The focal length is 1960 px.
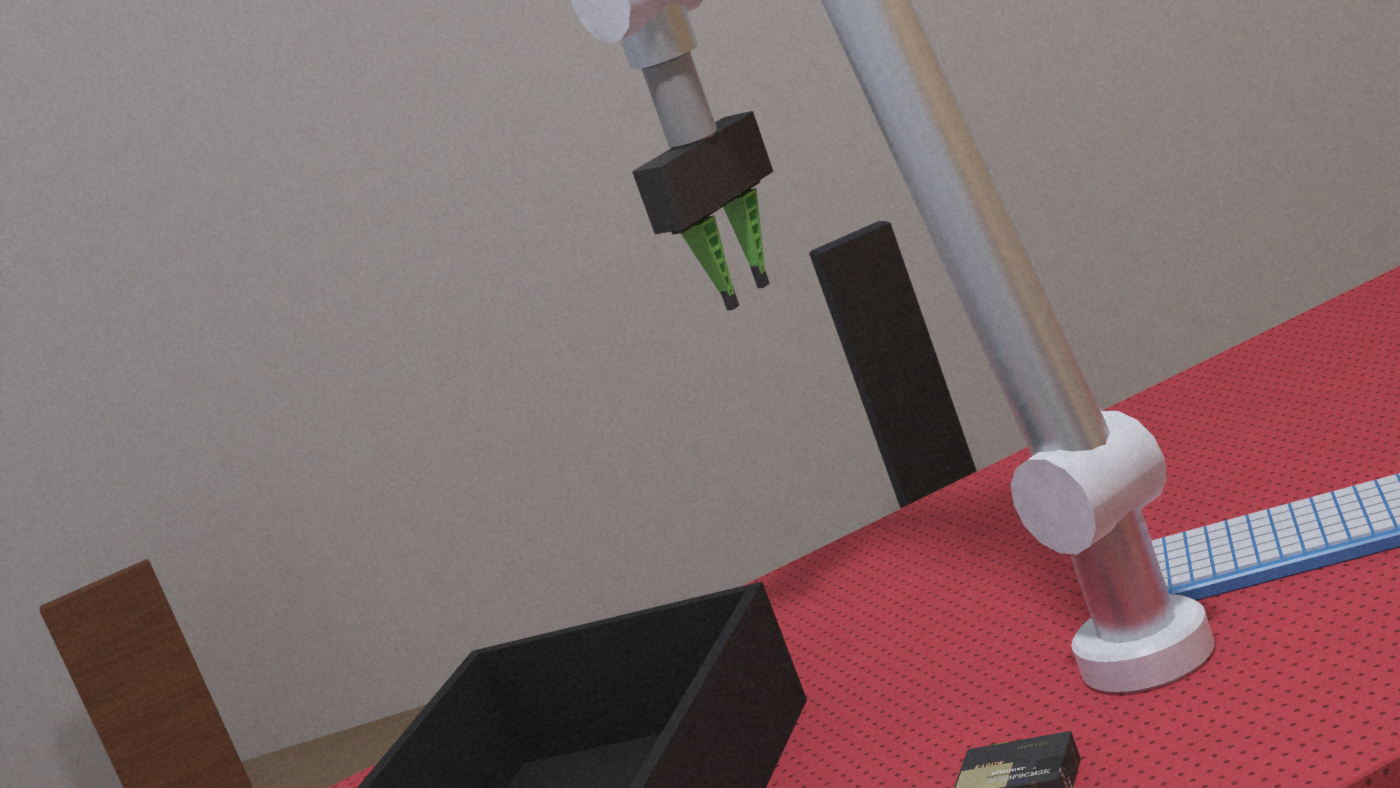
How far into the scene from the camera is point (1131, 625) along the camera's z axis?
1.548 meters

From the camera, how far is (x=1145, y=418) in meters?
2.163

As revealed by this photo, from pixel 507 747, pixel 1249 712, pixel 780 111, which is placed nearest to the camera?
pixel 1249 712

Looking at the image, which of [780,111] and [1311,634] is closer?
[1311,634]

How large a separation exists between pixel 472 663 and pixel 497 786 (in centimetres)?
11.5

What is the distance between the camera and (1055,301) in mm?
3839

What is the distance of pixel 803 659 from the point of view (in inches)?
73.13

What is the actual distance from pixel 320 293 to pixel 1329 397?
2.430 m

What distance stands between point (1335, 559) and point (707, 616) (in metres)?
0.539

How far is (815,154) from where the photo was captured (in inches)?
149.83

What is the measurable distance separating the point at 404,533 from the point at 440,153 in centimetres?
80.8

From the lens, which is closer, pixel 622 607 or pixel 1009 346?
pixel 1009 346

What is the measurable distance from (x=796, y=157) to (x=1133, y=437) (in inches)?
91.82

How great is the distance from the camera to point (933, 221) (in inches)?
59.55

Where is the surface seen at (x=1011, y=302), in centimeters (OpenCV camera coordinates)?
(23.9, -7.0, 150.5)

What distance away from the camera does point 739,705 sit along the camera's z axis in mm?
1616

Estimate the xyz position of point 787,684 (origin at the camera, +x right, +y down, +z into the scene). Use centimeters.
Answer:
(7.7, 25.6, 172.9)

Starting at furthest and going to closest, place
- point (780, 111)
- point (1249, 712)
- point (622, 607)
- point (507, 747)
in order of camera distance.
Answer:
point (622, 607) → point (780, 111) → point (507, 747) → point (1249, 712)

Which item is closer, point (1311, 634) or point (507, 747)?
point (1311, 634)

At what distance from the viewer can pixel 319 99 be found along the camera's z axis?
3.870m

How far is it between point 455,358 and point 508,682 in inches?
87.01

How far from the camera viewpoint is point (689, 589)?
13.383 ft

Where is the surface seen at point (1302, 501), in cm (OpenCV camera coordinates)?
(53.6, 9.6, 174.3)
